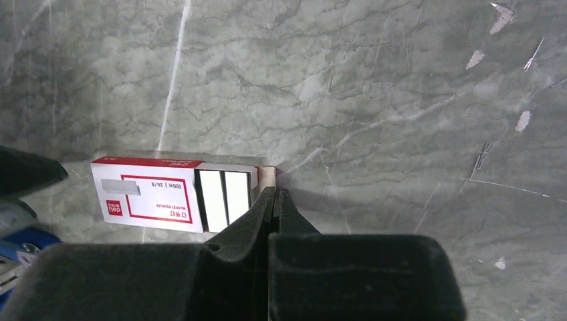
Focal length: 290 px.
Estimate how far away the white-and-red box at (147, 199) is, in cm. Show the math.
Actual size ≈ 4.1 cm
Endpoints: (146, 226), (149, 158)
Apparent size = √((149 - 146)² + (226 - 158)²) = 68 px
Distance = focal length · actual size / apparent size = 290 · 4.1 / 68 = 17.5 cm
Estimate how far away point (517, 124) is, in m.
0.116
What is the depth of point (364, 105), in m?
0.129
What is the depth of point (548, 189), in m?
0.120
